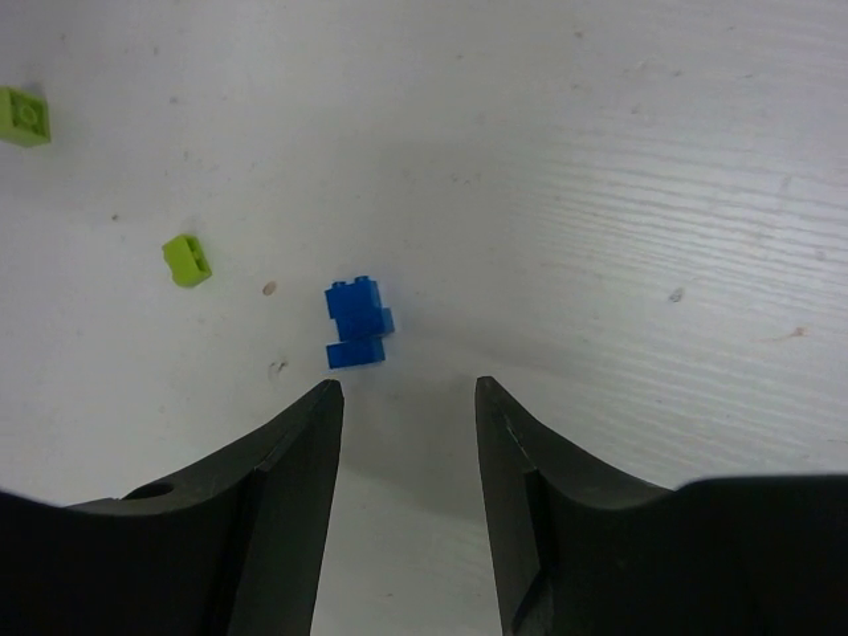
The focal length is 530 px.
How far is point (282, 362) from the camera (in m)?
0.180
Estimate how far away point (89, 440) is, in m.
0.201
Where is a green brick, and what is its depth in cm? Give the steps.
Pixel: (24, 119)
Endpoints: (25, 93), (25, 146)
Span in the image = 146 − 93 = 53 px
Real span ≈ 1.9 cm
Depth = focal length × real span ÷ span in the image = 530 × 1.9 ÷ 53 = 19.0 cm
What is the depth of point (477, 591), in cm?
16.5
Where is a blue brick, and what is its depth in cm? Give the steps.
Pixel: (358, 351)
Endpoints: (327, 357), (384, 348)
Span in the image = √((384 − 327)² + (357 − 348)²) = 58 px
Real span ≈ 1.8 cm
Depth = focal length × real span ÷ span in the image = 530 × 1.8 ÷ 58 = 16.4 cm
